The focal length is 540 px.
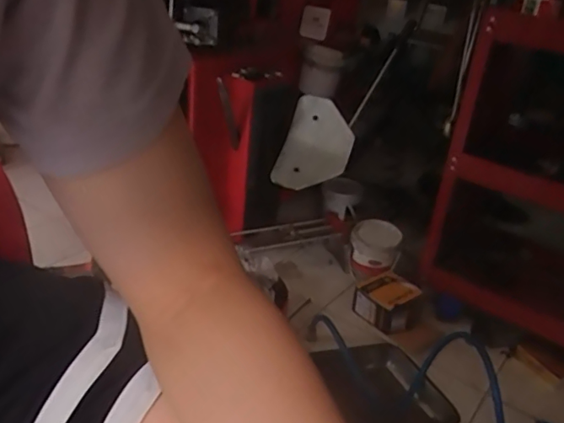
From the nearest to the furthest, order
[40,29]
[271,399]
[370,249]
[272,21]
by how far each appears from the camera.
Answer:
[40,29] < [271,399] < [370,249] < [272,21]

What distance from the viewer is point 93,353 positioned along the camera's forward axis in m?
0.358

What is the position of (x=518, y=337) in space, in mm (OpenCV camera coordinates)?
(505, 269, 1156)

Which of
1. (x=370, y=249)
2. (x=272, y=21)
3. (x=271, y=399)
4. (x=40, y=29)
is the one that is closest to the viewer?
(x=40, y=29)

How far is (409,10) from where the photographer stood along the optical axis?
2291mm

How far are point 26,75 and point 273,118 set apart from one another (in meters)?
1.115

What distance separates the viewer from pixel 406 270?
54.23 inches

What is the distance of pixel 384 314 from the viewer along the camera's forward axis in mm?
1178

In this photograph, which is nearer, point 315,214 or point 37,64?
point 37,64

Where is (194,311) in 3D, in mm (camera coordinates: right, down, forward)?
(-50, 57, 308)

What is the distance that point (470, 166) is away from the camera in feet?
3.491

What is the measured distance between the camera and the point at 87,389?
1.167ft

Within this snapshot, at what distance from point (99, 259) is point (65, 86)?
111 millimetres

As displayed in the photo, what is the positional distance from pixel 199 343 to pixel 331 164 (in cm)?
93.2

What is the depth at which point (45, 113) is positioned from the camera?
24.4 cm

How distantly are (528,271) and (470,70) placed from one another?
539mm

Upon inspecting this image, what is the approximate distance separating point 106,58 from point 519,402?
3.697 ft

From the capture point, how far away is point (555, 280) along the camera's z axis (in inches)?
49.11

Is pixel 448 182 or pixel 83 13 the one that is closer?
pixel 83 13

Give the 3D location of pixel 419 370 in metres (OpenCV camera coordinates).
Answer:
(0.269, 0.311, 1.059)

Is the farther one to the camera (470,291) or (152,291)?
(470,291)

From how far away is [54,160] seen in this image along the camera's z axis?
256mm

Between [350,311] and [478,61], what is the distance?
61.1 cm
